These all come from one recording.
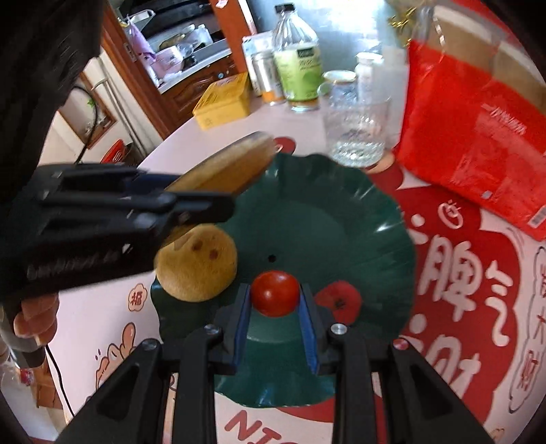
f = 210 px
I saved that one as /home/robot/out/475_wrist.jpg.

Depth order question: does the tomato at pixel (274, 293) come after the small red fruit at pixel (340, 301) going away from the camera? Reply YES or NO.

NO

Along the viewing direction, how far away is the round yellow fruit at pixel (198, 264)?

5.6 in

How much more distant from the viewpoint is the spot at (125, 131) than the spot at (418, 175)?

30.2 in

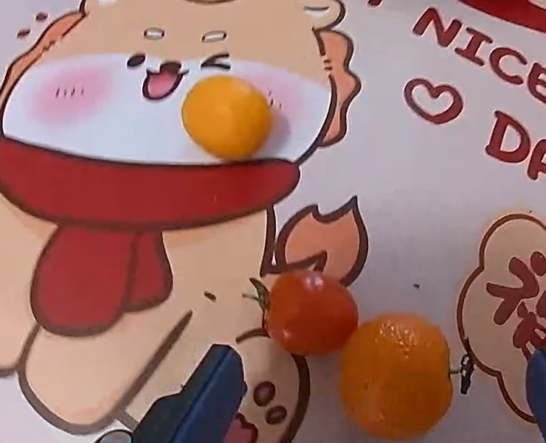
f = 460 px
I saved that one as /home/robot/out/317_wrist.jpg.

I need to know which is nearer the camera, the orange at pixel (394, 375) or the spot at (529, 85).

The orange at pixel (394, 375)

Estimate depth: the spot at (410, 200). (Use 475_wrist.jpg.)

7.4 in

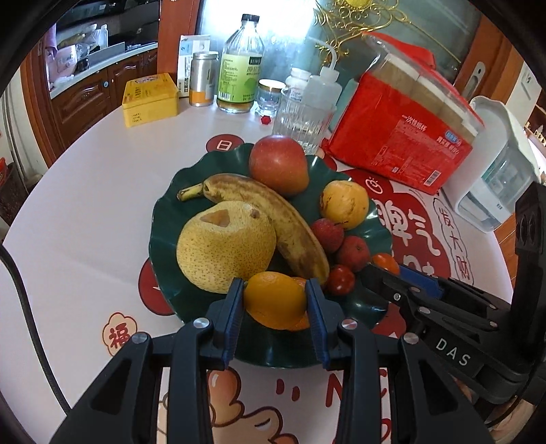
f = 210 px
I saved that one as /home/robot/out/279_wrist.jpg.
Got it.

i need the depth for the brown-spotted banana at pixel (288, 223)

6.7 in

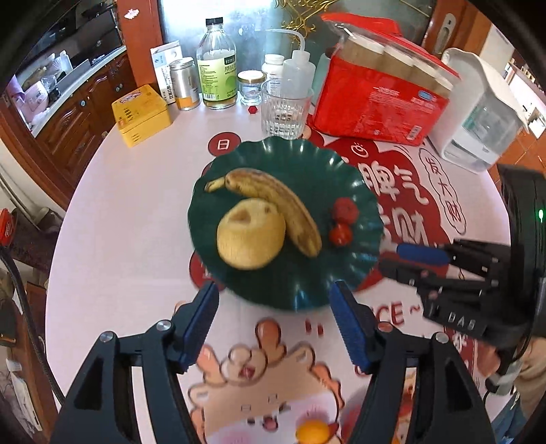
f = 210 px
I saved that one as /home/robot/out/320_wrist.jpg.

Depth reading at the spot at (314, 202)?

10.8 in

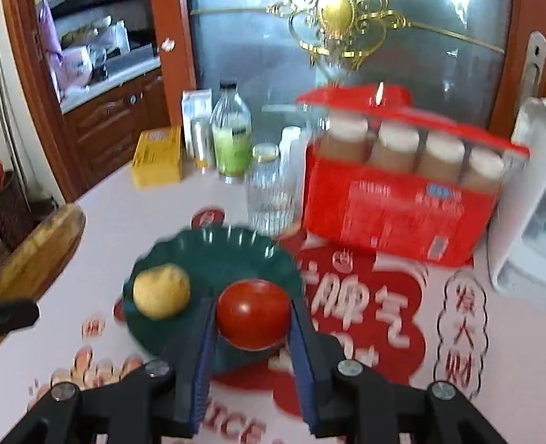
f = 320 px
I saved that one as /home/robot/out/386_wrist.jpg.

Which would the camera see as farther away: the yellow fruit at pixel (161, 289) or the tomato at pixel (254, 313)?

The yellow fruit

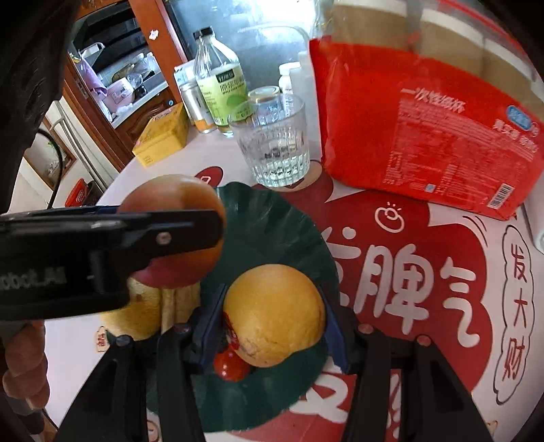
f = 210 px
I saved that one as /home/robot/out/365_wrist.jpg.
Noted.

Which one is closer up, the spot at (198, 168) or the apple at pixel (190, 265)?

The apple at pixel (190, 265)

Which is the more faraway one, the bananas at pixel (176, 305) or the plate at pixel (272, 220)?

The plate

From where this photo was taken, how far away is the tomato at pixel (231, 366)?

4.9 in

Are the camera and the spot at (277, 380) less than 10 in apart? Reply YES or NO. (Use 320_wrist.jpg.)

YES

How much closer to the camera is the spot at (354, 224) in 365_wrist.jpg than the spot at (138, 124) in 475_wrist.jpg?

32.6 in

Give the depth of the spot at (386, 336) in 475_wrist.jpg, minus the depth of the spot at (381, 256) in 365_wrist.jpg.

-2.1 in

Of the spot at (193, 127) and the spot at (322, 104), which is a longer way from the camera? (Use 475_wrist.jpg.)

The spot at (193, 127)

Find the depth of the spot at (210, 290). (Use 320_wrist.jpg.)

4.2 in

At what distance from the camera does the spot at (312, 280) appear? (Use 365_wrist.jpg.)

6.1 in

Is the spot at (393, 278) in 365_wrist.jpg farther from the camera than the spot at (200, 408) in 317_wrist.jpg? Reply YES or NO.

YES

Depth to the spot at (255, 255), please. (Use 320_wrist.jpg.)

7.6 in

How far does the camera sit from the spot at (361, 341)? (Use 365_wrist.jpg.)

2.8 in

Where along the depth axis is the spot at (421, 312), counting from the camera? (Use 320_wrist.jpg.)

8.8 in

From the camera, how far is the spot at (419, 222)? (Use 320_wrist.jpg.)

11.3 in

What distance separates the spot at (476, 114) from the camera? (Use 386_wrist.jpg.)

17.9 in

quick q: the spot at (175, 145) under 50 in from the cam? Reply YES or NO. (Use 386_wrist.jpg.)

YES

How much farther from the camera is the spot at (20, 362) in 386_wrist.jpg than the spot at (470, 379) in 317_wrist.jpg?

6.3 in

